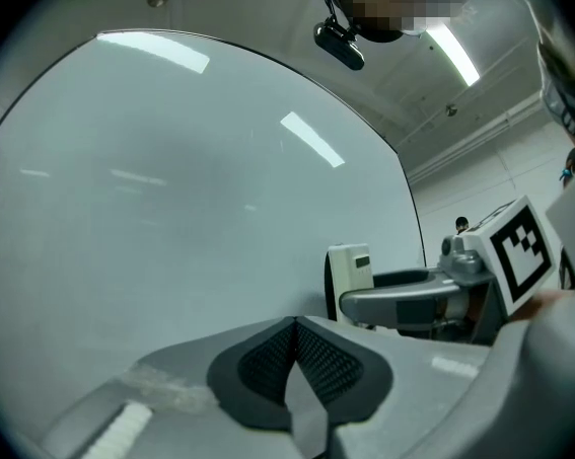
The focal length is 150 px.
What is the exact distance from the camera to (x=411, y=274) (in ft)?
0.47

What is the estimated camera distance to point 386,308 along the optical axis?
0.10 m

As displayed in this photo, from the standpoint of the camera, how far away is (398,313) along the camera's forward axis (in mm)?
91

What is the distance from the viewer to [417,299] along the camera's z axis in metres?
0.08

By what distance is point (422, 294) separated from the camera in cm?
8.2

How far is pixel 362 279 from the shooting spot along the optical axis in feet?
0.45

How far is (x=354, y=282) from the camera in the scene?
13.1cm

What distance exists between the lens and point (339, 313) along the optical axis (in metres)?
0.13

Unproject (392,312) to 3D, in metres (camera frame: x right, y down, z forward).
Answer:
(0.080, 0.063, 0.093)

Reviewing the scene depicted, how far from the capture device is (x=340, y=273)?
0.429 feet
